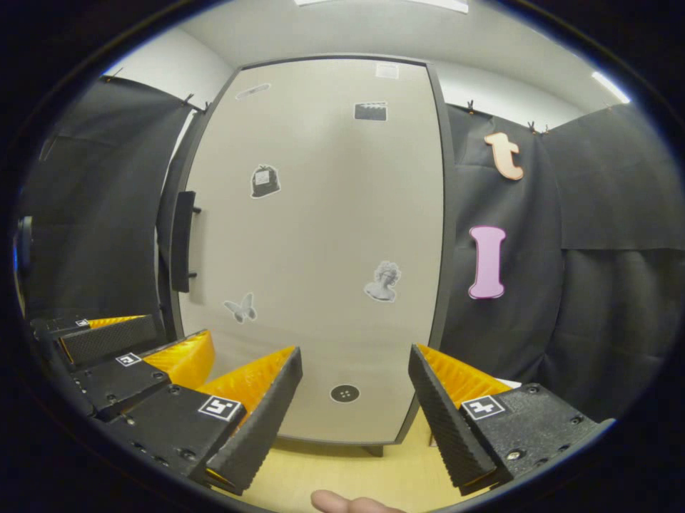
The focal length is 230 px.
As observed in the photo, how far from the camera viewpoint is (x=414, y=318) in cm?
24.8

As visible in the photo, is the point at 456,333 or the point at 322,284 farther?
the point at 456,333

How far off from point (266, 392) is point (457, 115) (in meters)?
1.113

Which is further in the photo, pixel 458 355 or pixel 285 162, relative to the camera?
pixel 458 355

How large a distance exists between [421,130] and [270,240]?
253 mm

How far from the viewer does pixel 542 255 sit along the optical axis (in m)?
0.691

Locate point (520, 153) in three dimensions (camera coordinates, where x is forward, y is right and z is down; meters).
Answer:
(0.653, 0.756, -0.513)

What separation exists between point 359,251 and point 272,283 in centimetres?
11.1

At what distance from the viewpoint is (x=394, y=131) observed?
24.8 centimetres

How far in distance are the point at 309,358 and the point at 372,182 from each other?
25.6cm

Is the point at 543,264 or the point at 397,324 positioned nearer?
the point at 397,324

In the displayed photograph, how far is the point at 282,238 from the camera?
0.260 meters

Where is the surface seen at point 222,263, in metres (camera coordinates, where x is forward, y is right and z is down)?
(0.266, -0.155, 0.010)

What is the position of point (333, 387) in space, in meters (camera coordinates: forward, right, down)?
(0.258, -0.014, 0.198)

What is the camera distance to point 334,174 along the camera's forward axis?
25.6cm

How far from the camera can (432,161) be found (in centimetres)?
24.4

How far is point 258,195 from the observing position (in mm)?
263

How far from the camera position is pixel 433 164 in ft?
0.800

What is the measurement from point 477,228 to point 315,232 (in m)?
0.731

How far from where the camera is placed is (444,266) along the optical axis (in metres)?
0.244

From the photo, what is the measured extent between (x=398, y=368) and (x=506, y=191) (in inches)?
33.90
